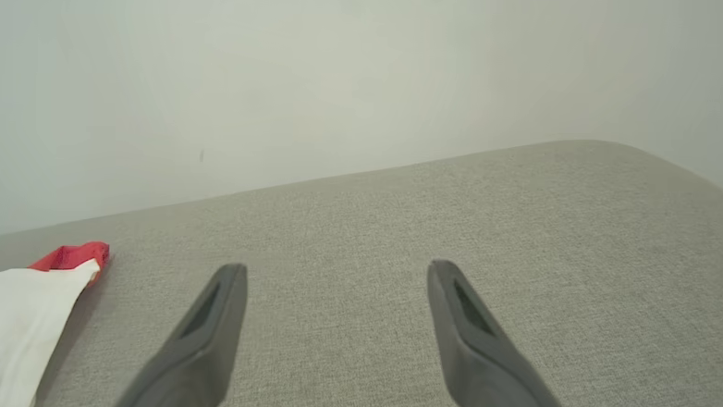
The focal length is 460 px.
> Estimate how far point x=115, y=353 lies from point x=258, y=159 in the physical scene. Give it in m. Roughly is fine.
About 0.39 m, straight-line.
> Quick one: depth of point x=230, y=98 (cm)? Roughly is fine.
I'd estimate 58 cm.
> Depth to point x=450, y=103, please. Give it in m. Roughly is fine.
Depth: 0.60 m.
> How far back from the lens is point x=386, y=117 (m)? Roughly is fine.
Somewhere near 0.60 m.
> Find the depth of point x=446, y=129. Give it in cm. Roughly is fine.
Point x=446, y=129 sits about 61 cm away.
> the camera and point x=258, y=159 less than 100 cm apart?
yes
